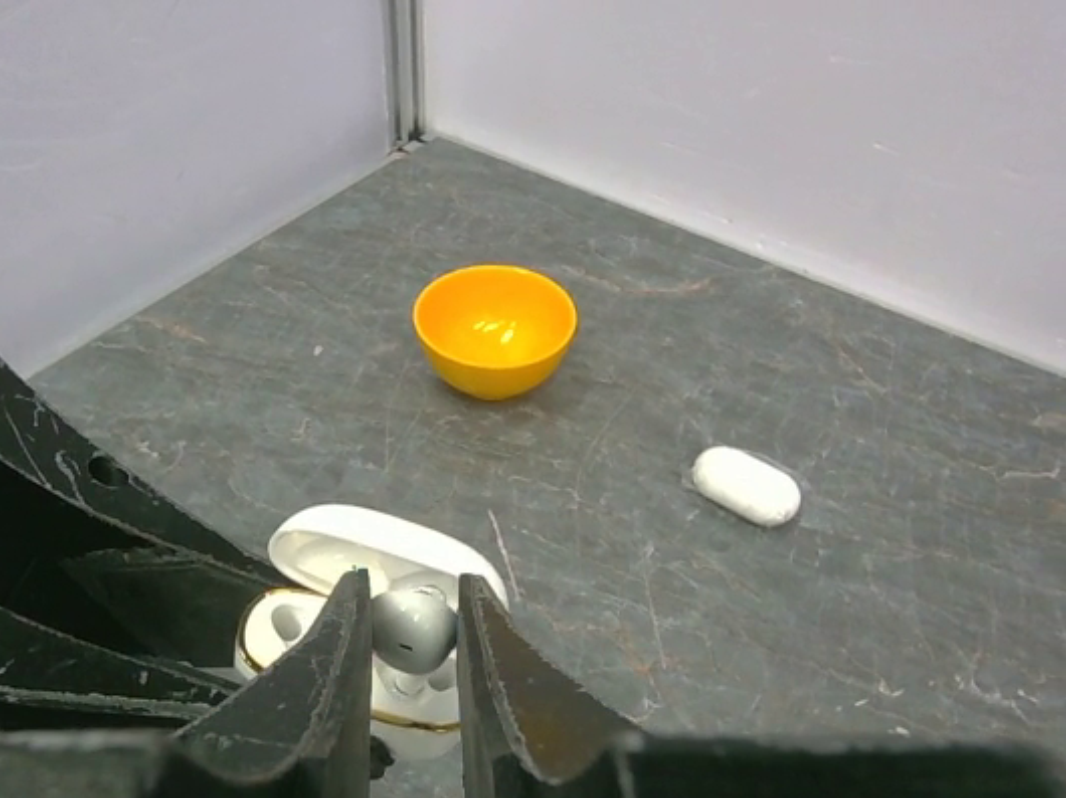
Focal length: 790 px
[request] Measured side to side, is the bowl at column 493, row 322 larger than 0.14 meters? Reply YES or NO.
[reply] NO.
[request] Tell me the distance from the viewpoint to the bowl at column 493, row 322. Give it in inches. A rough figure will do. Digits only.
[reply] 23
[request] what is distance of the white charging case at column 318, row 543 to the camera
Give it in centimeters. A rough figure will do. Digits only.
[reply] 17
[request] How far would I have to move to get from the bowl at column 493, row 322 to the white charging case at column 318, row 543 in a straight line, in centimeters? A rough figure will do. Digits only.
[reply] 44
